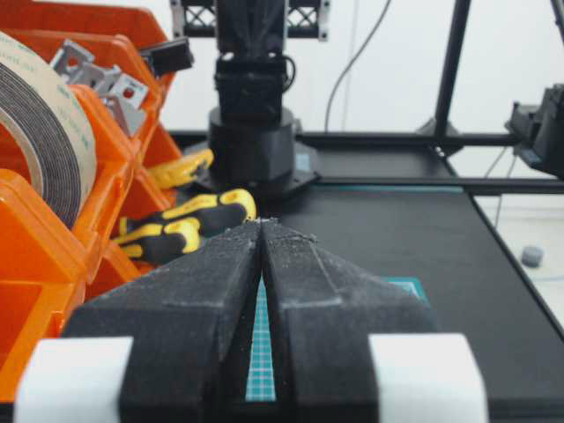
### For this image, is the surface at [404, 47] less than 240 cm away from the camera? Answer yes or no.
Yes.

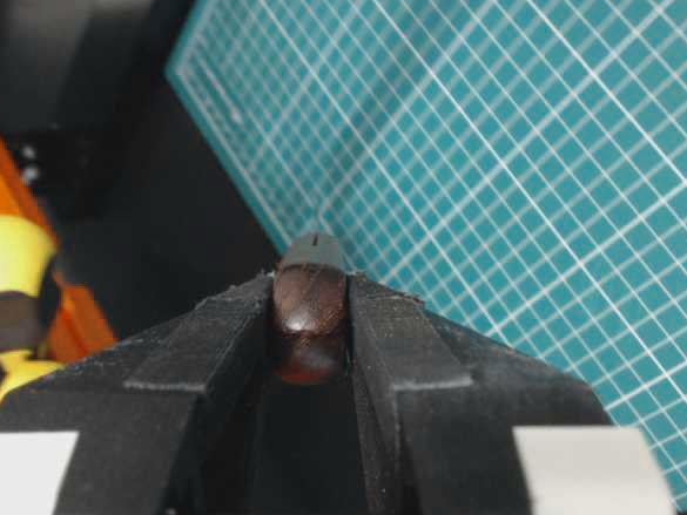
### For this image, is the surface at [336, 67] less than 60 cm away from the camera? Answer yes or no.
Yes.

